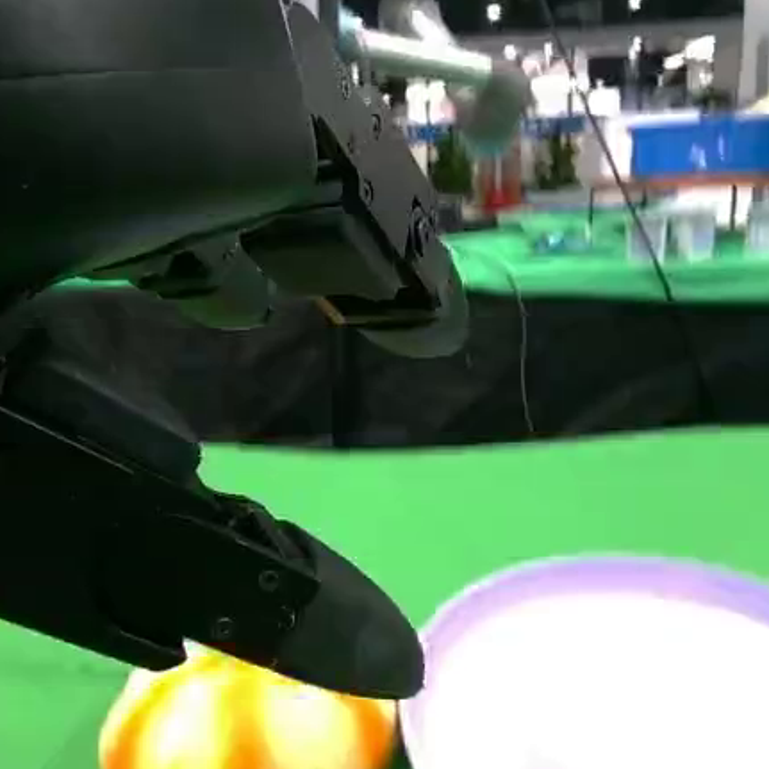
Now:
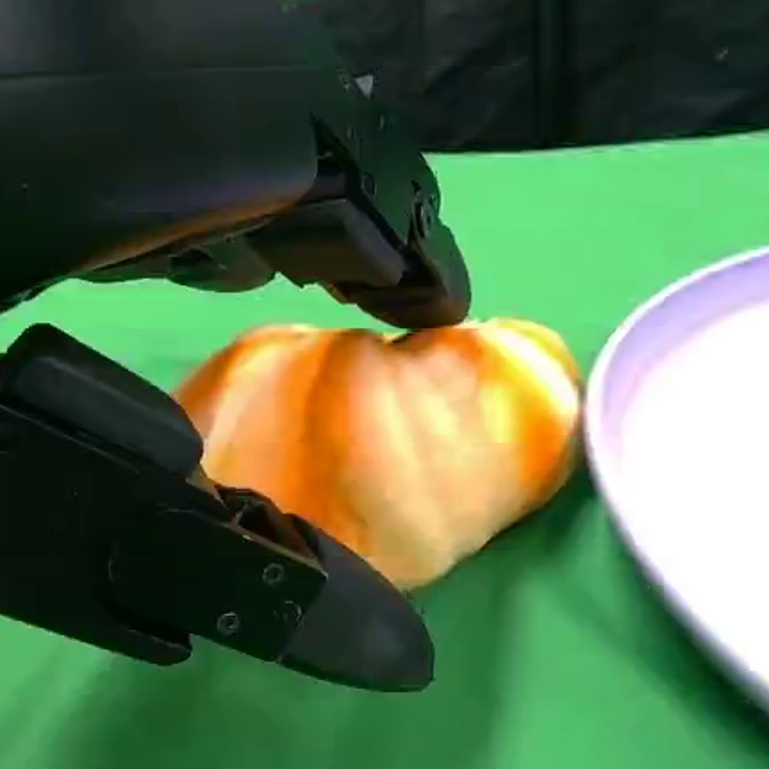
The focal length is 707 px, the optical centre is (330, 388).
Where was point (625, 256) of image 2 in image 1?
[412, 560]
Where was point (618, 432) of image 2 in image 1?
[420, 721]
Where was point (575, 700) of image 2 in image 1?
out of view
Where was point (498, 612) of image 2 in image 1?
out of view
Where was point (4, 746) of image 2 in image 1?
out of view
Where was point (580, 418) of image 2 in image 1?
[397, 714]
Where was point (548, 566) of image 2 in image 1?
out of view
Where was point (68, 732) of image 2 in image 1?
out of view
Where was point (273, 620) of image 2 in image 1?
on the gripper
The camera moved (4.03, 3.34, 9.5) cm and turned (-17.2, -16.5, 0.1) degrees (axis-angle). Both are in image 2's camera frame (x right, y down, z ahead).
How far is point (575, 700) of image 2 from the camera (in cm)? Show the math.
Same point in image 1: out of view, so can't triangulate
Estimated depth ≈ 13.0 cm
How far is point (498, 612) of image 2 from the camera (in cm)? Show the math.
Same point in image 1: out of view, so can't triangulate
Estimated depth ≈ 14.9 cm
